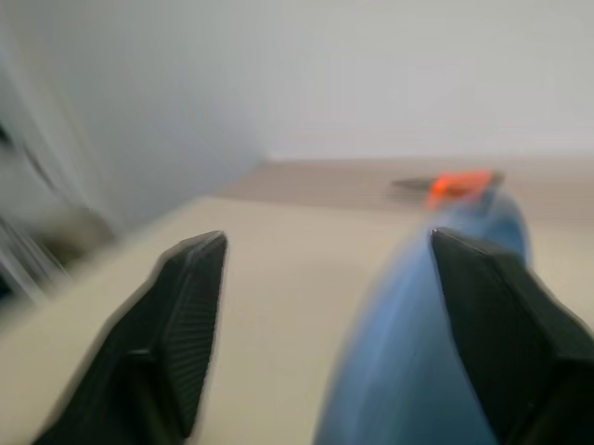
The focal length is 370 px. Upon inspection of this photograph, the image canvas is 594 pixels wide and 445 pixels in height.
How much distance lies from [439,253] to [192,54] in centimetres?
85.3

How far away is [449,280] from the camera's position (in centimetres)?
9.0

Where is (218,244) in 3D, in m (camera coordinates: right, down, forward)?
(-0.019, 0.006, 0.092)

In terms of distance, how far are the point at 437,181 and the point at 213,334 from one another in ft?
1.684

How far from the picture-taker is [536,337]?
6.1 cm

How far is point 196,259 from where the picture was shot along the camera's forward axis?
0.253 feet

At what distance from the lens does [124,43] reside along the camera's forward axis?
88.8 cm

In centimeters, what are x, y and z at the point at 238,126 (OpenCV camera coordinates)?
(-12.7, -22.2, 86.0)

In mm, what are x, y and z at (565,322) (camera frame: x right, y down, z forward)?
(46, 17, 61)

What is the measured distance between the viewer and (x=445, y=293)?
0.306ft

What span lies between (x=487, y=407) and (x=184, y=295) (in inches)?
2.49

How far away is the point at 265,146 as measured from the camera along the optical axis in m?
0.852

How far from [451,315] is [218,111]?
33.49 inches

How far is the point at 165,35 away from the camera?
0.822 m

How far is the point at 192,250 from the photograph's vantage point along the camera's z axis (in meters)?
0.079

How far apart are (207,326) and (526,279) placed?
0.212 ft

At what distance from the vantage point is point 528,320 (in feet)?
0.204
